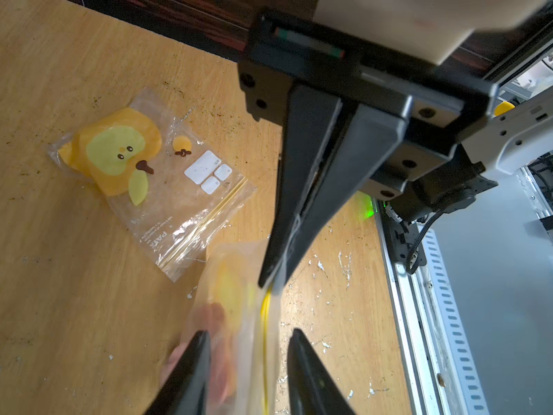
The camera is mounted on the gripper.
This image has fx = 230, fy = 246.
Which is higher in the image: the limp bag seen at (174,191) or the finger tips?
the limp bag seen at (174,191)

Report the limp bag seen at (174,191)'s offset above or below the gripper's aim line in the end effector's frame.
down: 3.6 cm

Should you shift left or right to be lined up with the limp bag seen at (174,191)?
left

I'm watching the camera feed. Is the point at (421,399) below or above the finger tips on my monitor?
below

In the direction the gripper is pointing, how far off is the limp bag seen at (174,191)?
23.7 cm

